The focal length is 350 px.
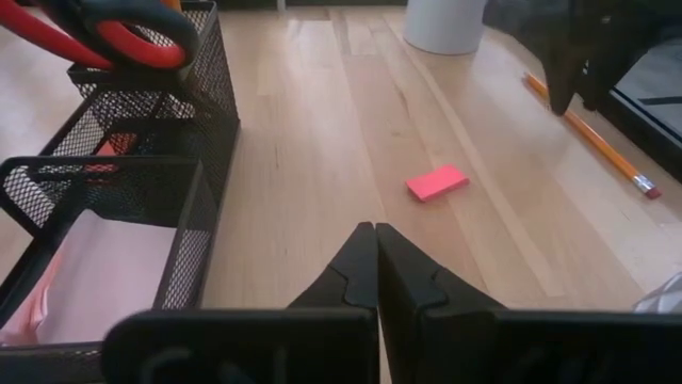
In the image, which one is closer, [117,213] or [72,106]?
[117,213]

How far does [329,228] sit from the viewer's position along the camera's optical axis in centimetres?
23.0

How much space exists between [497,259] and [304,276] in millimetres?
120

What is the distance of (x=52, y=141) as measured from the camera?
0.218 metres

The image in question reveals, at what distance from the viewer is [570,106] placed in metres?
0.346

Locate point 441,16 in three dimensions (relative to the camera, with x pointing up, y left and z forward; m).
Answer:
(0.197, -0.115, 0.388)

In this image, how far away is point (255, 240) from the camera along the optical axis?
221 mm

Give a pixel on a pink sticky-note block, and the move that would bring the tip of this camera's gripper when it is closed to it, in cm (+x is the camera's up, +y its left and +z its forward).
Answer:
[437,182], offset (2.6, -6.2, 14.7)

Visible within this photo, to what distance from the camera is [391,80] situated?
0.370 m

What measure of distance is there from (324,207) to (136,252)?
0.117 meters

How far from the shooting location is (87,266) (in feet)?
0.607

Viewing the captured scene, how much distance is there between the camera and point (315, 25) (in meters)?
0.463

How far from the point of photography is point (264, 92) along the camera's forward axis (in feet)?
1.131

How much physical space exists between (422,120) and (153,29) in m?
0.243

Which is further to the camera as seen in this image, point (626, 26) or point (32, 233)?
point (626, 26)

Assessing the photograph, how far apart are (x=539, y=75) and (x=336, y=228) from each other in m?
0.322

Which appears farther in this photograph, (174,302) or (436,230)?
(436,230)

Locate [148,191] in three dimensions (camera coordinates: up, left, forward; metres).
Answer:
(0.001, 0.115, 0.209)
